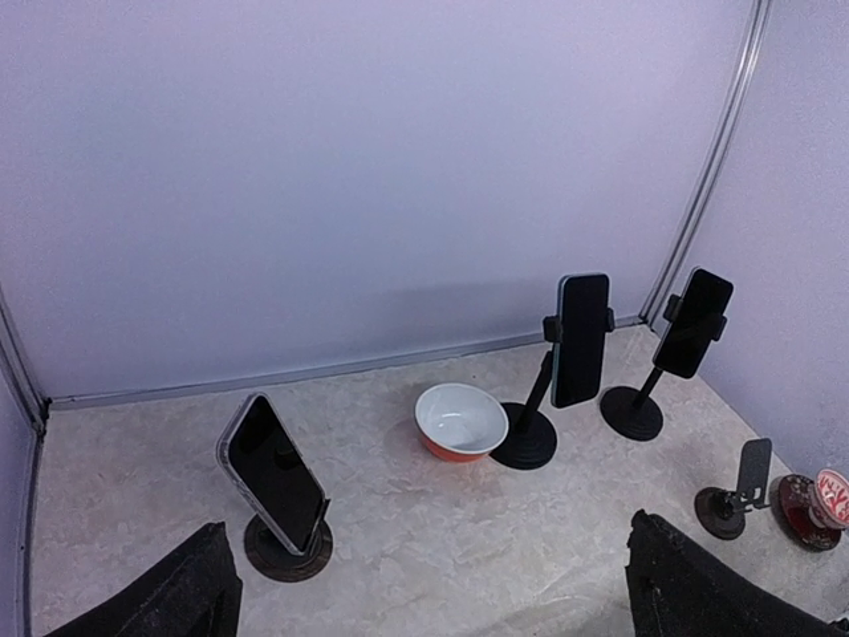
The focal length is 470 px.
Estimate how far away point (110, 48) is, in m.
0.33
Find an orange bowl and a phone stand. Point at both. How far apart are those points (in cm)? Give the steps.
Orange bowl: pixel (460, 421), depth: about 61.0 cm
Phone stand: pixel (720, 510), depth: about 54.5 cm
Offset across the image: about 40.4 cm
Depth offset = 61.0 - 54.5 = 6.5 cm
Total distance = sqrt(offset across the image^2 + depth offset^2) = sqrt(40.4^2 + 6.5^2) = 40.9 cm
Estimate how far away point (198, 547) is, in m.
0.08
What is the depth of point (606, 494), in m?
0.56
